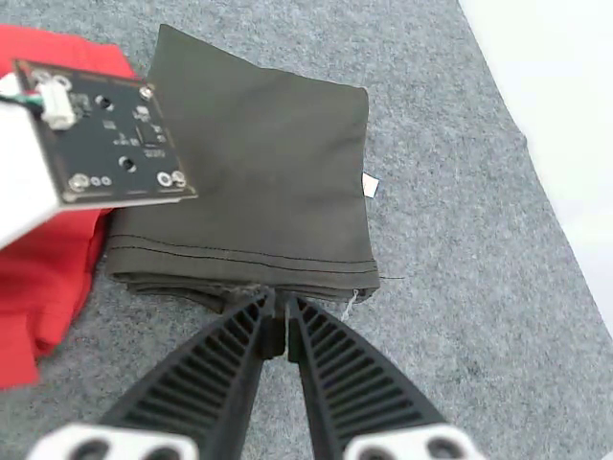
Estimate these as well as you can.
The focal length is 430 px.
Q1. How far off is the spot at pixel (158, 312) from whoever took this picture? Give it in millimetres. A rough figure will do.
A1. 227 mm

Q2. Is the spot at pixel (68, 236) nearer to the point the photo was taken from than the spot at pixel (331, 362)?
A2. No

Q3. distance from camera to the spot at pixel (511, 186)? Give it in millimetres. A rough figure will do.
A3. 432 mm

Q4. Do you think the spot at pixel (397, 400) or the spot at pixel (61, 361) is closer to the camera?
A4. The spot at pixel (397, 400)

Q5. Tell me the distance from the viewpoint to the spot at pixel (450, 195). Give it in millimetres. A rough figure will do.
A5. 382 mm

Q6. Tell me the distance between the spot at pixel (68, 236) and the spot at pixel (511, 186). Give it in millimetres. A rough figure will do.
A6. 390 mm

